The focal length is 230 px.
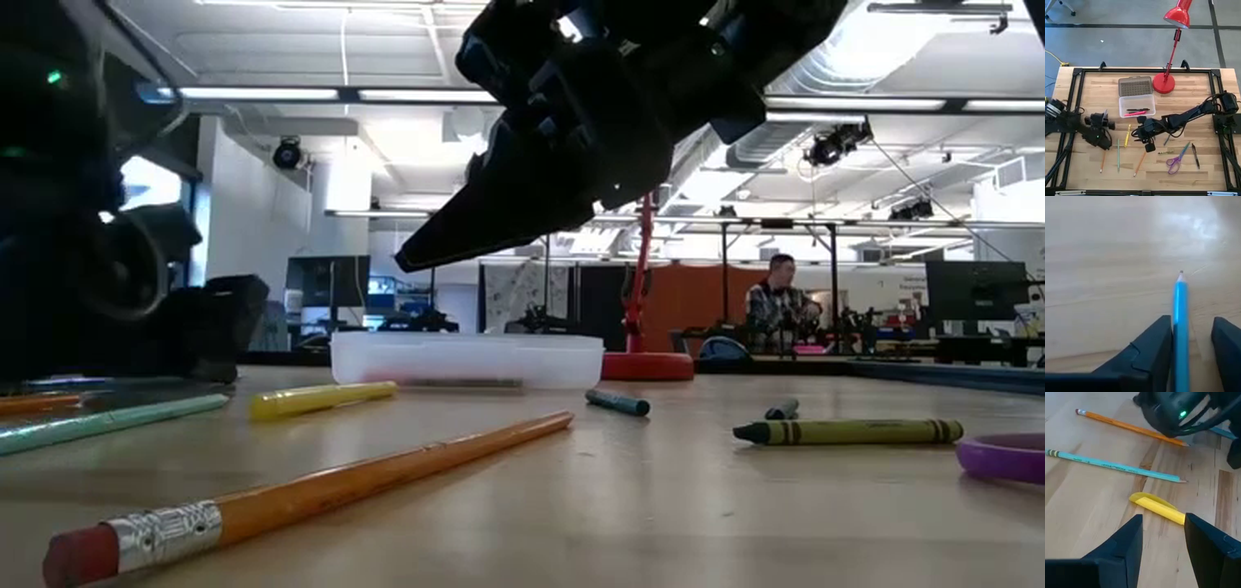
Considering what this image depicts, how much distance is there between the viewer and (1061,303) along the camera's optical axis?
10.4 cm

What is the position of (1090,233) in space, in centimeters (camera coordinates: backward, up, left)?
(-13.2, 3.4, 2.9)

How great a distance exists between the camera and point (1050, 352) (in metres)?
0.091

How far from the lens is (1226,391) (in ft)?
0.267

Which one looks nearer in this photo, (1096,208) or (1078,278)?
(1078,278)

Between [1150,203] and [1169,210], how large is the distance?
14mm

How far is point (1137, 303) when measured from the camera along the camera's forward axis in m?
0.102

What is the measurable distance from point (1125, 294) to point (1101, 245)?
0.036 m

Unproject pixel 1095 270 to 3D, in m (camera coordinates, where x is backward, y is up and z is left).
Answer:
(-0.114, 0.012, 0.023)

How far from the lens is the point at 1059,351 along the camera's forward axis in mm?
91

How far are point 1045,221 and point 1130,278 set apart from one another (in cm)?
6.9

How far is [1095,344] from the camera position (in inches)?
3.61

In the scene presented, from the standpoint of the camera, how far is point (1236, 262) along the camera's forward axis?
0.113m

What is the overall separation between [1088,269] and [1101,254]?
0.012 metres

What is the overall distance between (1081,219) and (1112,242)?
0.098 ft

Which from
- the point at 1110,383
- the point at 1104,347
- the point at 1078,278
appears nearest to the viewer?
the point at 1110,383

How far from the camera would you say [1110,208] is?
14.5cm

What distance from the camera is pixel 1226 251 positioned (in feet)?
0.389

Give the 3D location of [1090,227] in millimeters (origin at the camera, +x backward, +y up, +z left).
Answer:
(-135, 39, 30)

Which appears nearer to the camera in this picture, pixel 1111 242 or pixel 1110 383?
pixel 1110 383

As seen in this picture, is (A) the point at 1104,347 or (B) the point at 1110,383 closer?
(B) the point at 1110,383

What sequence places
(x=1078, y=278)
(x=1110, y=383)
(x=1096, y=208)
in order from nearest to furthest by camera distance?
(x=1110, y=383)
(x=1078, y=278)
(x=1096, y=208)

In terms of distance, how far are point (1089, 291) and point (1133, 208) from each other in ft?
0.223
